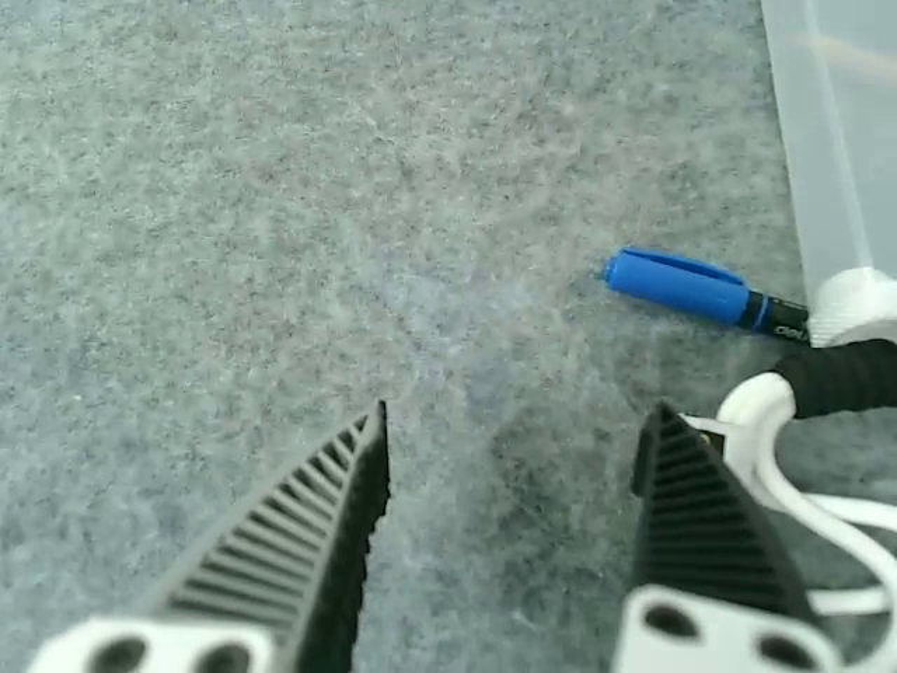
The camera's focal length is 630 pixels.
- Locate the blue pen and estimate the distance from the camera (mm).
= (686, 289), 178 mm
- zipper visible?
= No
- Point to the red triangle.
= Red triangle not found
